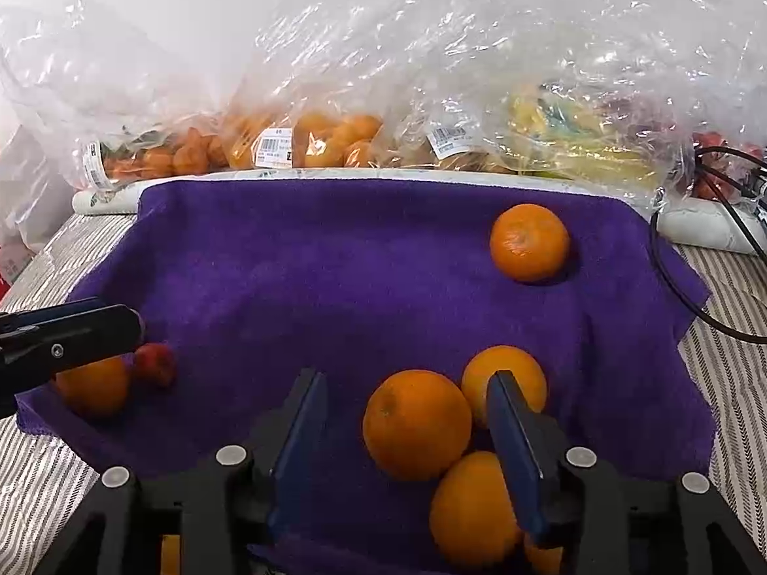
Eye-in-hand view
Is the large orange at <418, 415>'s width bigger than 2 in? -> No
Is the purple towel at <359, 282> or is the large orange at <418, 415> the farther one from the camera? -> The purple towel is more distant.
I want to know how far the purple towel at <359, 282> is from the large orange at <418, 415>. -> That's roughly 0.112 m.
